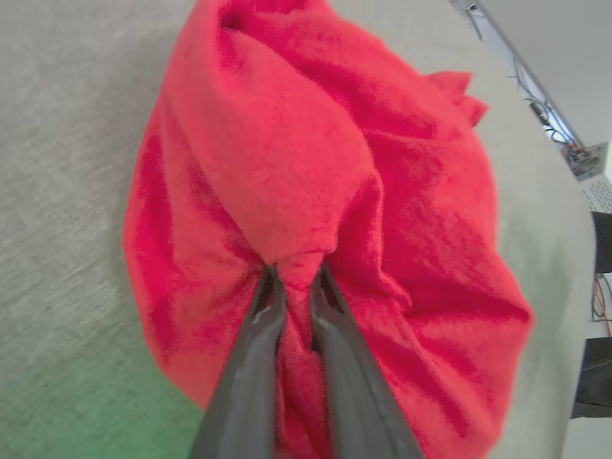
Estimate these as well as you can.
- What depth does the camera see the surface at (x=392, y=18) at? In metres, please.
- 0.317 m
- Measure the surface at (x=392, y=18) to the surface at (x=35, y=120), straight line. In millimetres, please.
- 328 mm
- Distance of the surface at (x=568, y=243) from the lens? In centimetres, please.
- 38.1 cm
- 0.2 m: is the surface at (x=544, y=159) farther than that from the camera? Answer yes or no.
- yes
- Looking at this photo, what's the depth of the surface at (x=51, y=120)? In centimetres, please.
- 13.0 cm
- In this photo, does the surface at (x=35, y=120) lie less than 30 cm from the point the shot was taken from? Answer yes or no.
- yes
